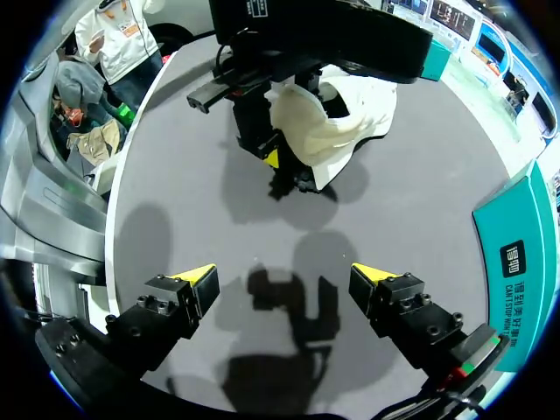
How far is pixel (325, 203) from where the picture was taken? Roughly is fine.
22 cm
Which one is more distant from the lens: pixel (185, 111) or pixel (265, 280)?
pixel (185, 111)
What is the distance between the camera and pixel (280, 212)? Roughly is fine.
22 cm
What depth does the camera see pixel (395, 279) at? Roughly is fine.
7 cm
